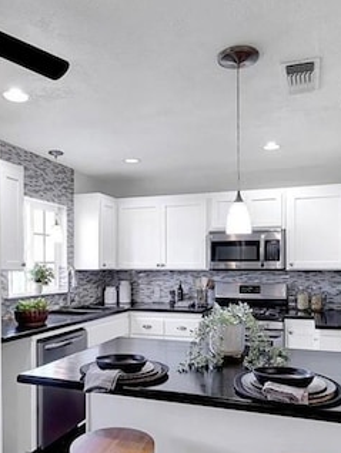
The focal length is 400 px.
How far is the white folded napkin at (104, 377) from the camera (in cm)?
154.2
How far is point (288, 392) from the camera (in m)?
1.360
